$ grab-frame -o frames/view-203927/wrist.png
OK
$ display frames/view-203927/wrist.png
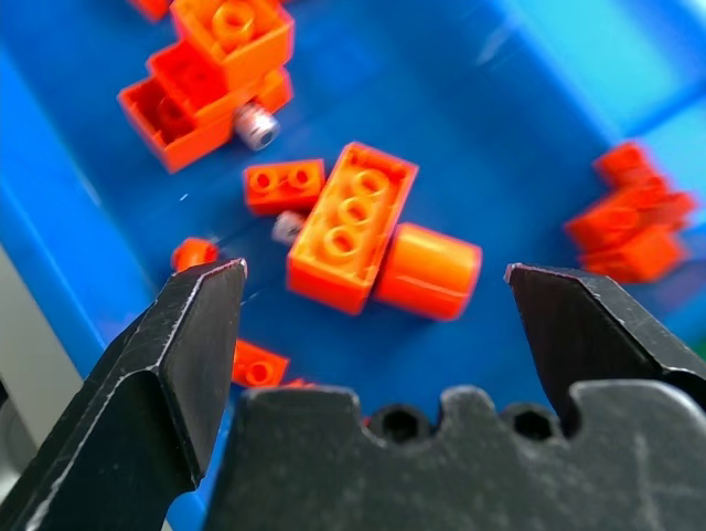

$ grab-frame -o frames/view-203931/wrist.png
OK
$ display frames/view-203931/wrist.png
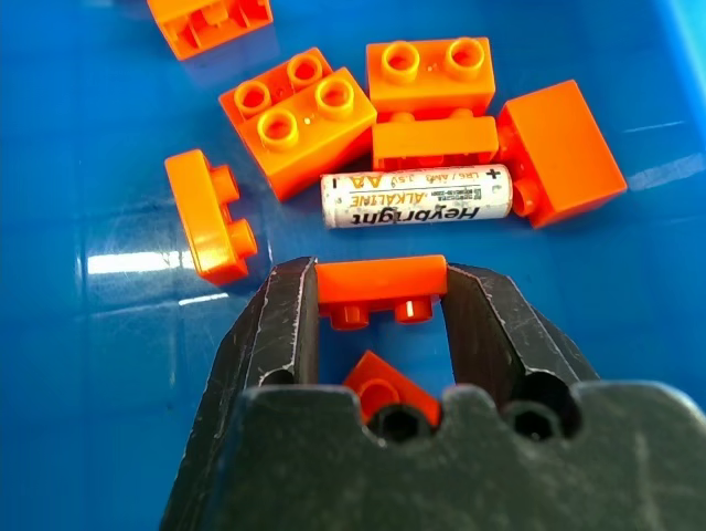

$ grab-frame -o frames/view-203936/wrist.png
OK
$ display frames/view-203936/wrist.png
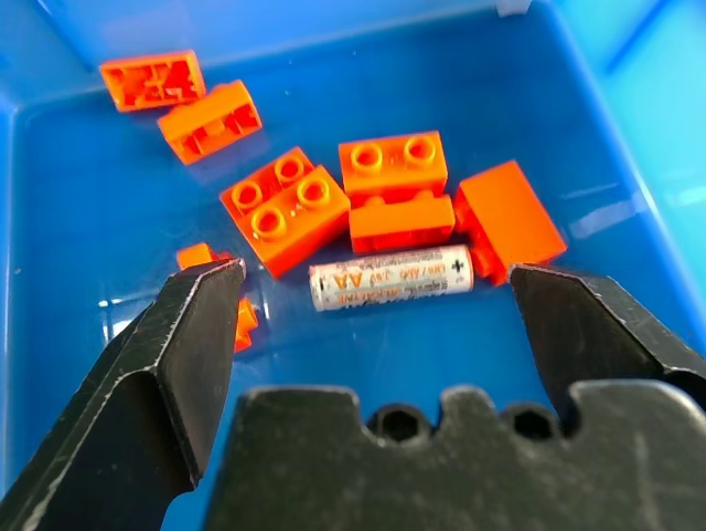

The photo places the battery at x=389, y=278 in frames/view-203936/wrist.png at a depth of 12.5 centimetres.
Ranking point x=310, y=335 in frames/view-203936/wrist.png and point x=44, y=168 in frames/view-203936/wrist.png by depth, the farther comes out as point x=44, y=168 in frames/view-203936/wrist.png.
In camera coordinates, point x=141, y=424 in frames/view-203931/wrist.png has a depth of 10.1 centimetres.
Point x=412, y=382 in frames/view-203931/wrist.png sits 10.1 centimetres from the camera.
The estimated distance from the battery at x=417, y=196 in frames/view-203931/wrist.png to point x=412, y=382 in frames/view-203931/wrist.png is 4.3 centimetres.
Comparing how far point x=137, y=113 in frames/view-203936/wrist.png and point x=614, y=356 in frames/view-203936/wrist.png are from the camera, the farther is point x=137, y=113 in frames/view-203936/wrist.png.
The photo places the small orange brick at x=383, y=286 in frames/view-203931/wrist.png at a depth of 10.0 centimetres.
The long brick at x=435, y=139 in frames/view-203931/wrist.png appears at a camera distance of 10.4 centimetres.
